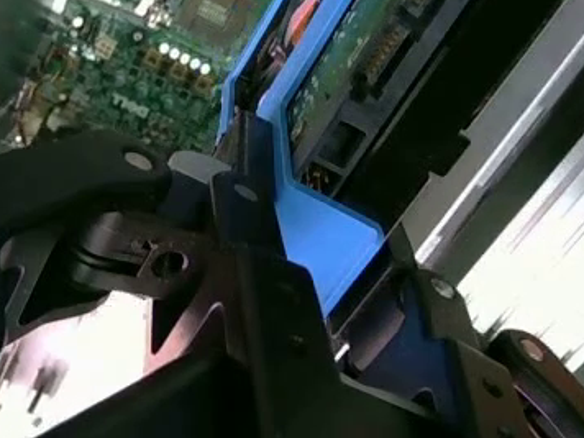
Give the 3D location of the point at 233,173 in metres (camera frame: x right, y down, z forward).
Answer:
(-0.011, -0.009, 0.120)

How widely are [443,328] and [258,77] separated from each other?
12.2 centimetres

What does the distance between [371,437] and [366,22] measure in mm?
85

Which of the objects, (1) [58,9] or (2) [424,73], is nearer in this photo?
(2) [424,73]

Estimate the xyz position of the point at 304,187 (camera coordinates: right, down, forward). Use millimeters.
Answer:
(2, -6, 131)

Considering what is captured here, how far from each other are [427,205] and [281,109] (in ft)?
0.71

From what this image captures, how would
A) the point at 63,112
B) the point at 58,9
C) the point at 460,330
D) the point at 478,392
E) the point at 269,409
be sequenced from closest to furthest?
the point at 269,409, the point at 478,392, the point at 460,330, the point at 58,9, the point at 63,112

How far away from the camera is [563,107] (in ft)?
0.95

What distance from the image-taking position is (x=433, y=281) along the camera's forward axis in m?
0.13

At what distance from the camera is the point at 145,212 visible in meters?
0.10

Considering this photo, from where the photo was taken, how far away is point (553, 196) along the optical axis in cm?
51.3

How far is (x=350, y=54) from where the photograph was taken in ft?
0.44

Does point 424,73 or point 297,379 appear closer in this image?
point 297,379

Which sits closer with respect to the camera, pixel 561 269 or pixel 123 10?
pixel 123 10

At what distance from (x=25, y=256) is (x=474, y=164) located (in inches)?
10.61

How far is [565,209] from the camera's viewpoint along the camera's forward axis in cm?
51.9

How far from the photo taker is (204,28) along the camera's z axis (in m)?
0.42

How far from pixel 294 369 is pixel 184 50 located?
377 mm

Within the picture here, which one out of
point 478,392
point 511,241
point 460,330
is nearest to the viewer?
point 478,392

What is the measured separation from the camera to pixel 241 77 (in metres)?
0.23

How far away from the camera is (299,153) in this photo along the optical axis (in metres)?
0.14

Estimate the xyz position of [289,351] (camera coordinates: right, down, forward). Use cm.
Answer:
(0.0, 1.6, 8.1)

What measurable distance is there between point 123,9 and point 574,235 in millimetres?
386
